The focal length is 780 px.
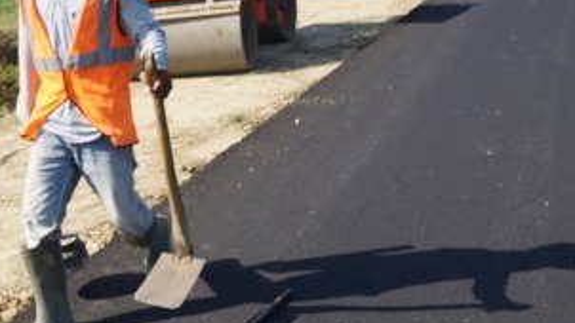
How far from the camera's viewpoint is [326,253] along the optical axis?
4.30 metres

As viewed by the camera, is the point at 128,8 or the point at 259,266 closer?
the point at 128,8

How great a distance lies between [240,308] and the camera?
373cm

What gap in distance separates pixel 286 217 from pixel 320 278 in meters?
0.84

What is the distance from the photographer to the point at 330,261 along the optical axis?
4.21 m

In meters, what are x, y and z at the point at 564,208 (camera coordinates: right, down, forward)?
(1.59, 0.28, 4.80)

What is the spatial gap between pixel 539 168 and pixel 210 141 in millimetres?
2514

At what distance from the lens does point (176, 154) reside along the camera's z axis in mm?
6126

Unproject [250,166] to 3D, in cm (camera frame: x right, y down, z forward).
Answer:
(-28, 4, 576)

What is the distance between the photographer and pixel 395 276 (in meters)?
4.01

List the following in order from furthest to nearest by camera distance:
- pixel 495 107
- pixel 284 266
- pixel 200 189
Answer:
pixel 495 107 → pixel 200 189 → pixel 284 266

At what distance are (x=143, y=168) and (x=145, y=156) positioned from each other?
0.26m

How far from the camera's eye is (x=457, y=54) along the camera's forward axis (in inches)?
361

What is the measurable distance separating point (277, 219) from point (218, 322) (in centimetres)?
127

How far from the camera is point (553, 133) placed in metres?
6.16

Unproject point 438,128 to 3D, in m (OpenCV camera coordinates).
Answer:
(1.18, -0.26, 6.41)

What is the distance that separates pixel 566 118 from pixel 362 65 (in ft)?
9.41

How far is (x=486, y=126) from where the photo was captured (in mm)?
6398

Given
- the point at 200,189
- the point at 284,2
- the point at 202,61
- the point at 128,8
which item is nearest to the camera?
the point at 128,8

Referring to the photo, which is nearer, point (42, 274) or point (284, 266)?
point (42, 274)

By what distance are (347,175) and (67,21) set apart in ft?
8.64

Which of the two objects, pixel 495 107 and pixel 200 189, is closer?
pixel 200 189

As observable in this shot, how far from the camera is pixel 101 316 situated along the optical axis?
3716mm
